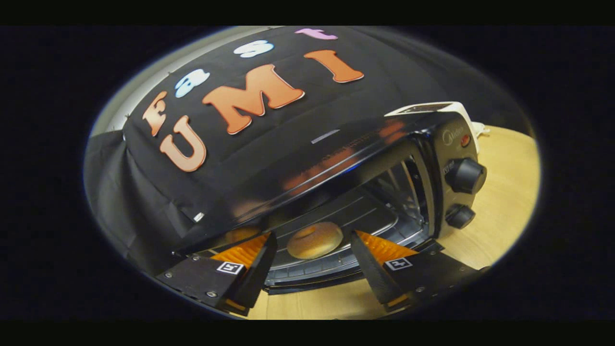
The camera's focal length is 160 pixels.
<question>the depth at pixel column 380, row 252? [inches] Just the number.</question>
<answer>3.5</answer>
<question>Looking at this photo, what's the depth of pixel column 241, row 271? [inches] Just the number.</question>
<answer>2.5</answer>
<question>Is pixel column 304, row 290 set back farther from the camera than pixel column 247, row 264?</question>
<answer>yes</answer>
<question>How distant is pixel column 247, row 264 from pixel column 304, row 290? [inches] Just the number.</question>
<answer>5.9</answer>
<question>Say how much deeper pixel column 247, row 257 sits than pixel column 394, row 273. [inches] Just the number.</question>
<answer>1.3</answer>
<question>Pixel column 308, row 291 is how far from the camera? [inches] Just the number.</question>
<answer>6.2</answer>
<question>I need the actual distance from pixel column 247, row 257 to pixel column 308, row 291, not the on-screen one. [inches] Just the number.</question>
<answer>5.7</answer>
